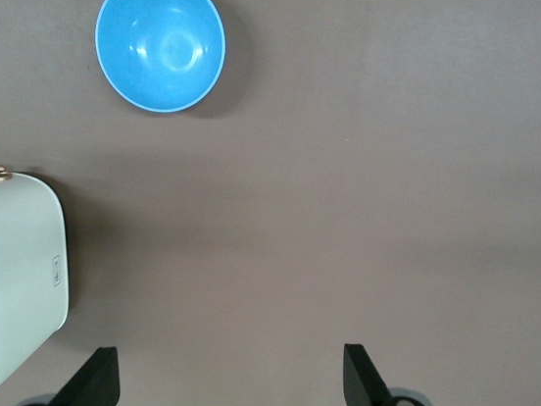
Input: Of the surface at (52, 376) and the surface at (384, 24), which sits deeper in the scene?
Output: The surface at (52, 376) sits farther back.
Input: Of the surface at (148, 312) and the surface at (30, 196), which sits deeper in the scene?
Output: The surface at (148, 312) sits farther back.
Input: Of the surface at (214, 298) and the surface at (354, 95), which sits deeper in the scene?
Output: The surface at (214, 298) sits farther back.
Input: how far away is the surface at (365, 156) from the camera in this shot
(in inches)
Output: It's about 18.3 inches away.
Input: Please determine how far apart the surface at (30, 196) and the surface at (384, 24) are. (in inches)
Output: Roughly 17.9 inches.
